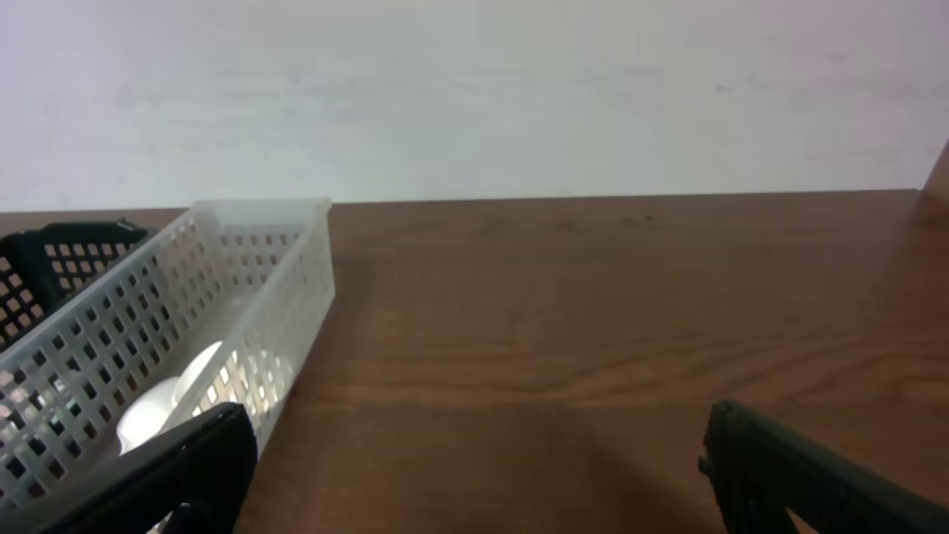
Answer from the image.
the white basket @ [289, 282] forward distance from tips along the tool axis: 22.4cm
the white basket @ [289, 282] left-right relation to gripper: left
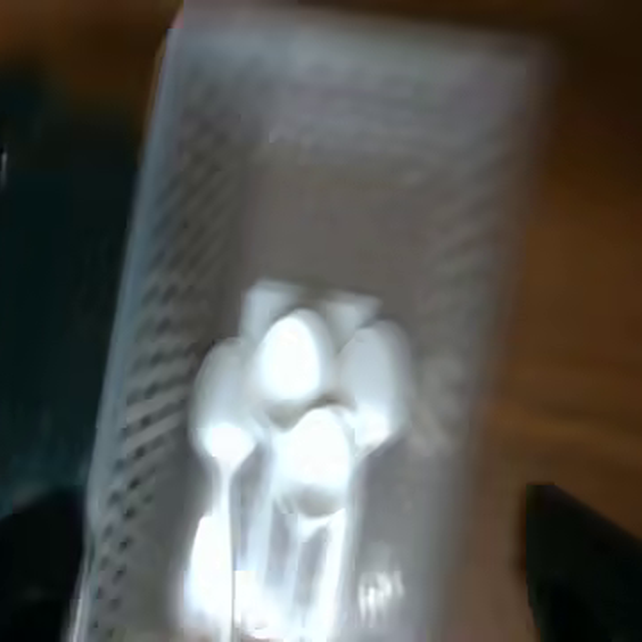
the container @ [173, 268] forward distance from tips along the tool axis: 17.9cm
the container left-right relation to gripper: left
